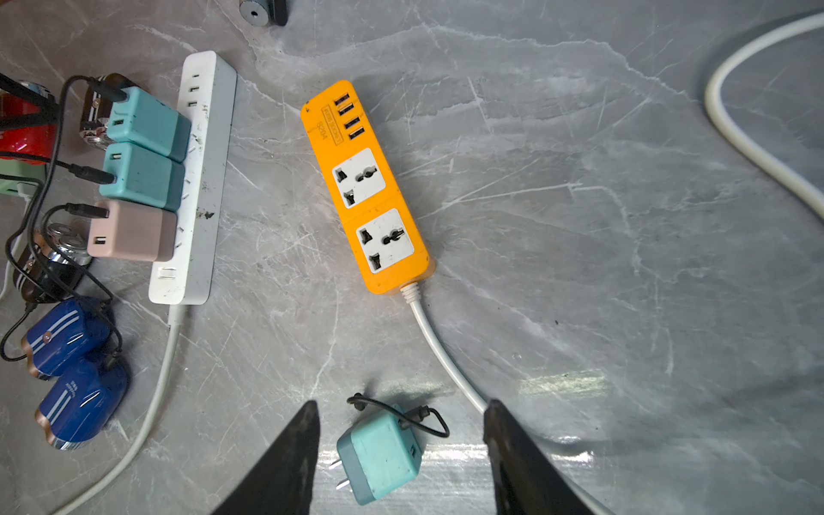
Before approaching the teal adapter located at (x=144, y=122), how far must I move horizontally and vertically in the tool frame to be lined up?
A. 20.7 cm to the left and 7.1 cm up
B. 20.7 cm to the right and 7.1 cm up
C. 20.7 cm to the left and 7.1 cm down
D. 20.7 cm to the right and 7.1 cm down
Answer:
A
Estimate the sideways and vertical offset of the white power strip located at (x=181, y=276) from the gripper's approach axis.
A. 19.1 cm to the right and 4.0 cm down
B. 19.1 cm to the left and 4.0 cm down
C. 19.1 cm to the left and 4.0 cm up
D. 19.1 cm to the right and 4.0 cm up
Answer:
B
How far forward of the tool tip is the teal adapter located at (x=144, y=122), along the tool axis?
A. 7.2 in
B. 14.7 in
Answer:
A
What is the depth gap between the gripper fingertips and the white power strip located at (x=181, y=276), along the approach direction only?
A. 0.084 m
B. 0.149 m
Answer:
B
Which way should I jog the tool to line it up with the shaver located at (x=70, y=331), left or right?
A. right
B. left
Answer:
B
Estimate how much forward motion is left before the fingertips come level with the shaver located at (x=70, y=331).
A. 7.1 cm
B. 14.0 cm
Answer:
B
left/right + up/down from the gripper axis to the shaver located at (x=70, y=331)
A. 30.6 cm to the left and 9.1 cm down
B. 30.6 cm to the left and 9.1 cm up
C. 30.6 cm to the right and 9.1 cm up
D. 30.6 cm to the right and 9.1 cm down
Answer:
A
